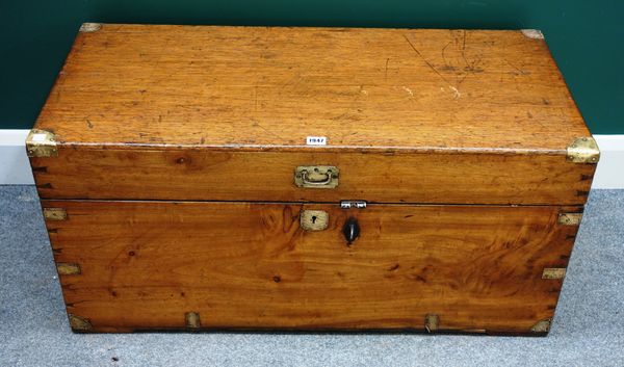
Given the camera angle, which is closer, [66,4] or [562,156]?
[562,156]

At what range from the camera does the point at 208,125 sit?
4.97 feet

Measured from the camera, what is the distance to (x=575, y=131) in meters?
1.52

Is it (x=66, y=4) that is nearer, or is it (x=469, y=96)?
(x=469, y=96)

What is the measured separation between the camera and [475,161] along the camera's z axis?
1.48m

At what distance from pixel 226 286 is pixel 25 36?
823 mm

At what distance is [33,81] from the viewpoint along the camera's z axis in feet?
6.57

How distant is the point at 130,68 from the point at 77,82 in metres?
0.12

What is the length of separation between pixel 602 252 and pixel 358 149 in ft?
2.92

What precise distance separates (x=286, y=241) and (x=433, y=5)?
702 mm

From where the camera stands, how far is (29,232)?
2.03 m

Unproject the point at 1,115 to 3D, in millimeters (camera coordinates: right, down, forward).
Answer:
(-808, -176, 2061)

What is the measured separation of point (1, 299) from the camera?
1.85 m

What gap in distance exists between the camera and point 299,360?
1.72 m

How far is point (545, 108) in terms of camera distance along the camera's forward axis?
1.58 m

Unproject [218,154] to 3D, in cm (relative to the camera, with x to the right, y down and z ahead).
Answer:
(-17, -5, 148)

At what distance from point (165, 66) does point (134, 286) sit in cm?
47

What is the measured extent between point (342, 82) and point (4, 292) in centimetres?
95

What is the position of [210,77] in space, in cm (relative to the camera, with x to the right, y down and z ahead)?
(-21, -22, 165)

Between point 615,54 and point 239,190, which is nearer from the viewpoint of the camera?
point 239,190

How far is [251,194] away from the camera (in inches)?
60.6
